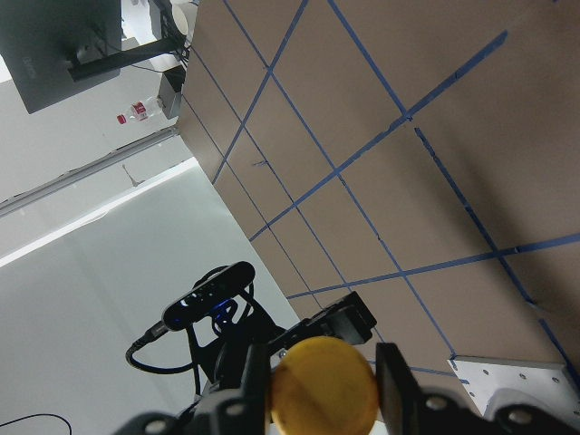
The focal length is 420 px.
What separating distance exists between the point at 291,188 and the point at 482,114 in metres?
0.56

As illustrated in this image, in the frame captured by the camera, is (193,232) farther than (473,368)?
Yes

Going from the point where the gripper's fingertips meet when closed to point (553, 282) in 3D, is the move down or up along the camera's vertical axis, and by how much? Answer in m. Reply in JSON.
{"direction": "down", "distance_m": 0.029}

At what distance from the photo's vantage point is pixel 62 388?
6.739ft

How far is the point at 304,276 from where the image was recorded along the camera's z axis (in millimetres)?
1238

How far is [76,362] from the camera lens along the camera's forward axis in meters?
2.10

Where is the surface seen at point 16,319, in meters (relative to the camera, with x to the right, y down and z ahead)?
(-1.372, 0.508, 2.091)

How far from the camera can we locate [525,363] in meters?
0.68

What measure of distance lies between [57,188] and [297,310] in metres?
0.87

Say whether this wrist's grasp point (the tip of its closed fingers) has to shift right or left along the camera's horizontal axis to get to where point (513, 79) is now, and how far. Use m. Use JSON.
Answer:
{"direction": "right", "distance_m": 0.234}

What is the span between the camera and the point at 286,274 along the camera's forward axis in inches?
53.09

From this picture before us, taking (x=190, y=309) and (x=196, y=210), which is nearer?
(x=190, y=309)

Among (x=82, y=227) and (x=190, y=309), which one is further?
(x=82, y=227)

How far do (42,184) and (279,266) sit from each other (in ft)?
2.58

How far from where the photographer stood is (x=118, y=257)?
7.525 feet

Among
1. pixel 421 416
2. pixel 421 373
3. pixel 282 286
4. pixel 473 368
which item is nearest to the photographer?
pixel 421 416

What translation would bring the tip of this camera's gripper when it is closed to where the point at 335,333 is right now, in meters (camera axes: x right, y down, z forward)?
(0.017, 0.018, 0.113)

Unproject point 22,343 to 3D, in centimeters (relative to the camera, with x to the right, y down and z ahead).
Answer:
(-132.9, 62.3, 206.6)

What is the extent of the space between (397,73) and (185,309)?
44.2cm

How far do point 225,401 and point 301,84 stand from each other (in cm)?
72.9

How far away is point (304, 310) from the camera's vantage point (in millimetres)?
1382

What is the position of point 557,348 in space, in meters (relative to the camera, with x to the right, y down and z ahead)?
(0.387, 0.191, 0.610)

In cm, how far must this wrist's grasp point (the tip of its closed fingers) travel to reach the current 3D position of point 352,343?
11.1

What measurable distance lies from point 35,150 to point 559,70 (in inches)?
100.06

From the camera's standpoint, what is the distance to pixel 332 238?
3.245 ft

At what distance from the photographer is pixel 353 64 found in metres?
0.65

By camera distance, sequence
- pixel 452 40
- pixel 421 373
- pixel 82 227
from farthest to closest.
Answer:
pixel 82 227 > pixel 421 373 > pixel 452 40
